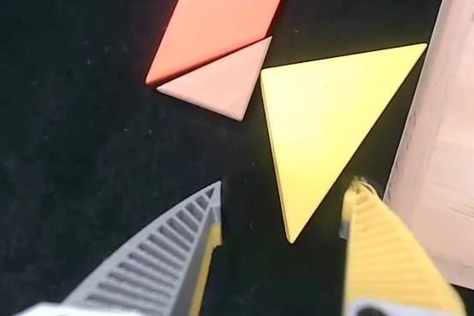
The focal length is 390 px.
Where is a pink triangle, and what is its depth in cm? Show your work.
Location: (220, 84)
Endpoints: (213, 62), (239, 119)
Apparent size = √((239 - 213)² + (119 - 62)²) = 63 px
Actual size ≈ 2.3 cm
Distance = focal length × actual size / apparent size = 390 × 2.3 / 63 = 14.2 cm
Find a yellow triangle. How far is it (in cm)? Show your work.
Location: (322, 123)
Endpoints: (260, 76), (359, 144)
Apparent size = √((359 - 260)² + (144 - 76)²) = 120 px
Actual size ≈ 4.6 cm
Distance = focal length × actual size / apparent size = 390 × 4.6 / 120 = 14.9 cm
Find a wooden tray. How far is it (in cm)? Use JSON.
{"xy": [432, 98], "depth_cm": 15.6}
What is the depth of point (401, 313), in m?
0.074
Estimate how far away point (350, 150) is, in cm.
14.9
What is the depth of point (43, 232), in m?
0.148
